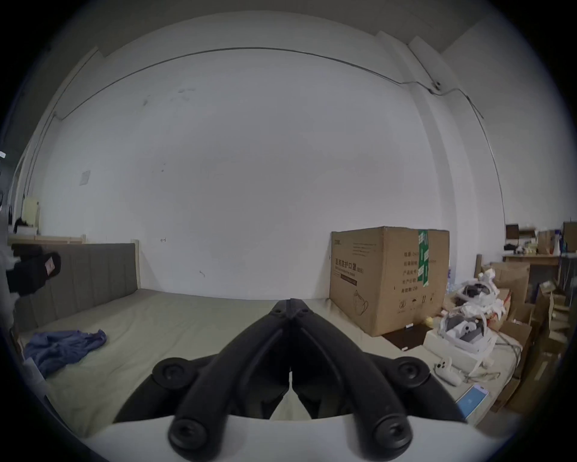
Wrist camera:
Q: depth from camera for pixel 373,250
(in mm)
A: 704 millimetres.
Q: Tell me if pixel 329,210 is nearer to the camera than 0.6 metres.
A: No.
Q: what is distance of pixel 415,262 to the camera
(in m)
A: 0.65 metres.
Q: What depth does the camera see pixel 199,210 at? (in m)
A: 1.12 metres.
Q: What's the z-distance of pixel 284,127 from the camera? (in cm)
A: 124 centimetres.
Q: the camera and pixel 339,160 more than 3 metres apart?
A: No.
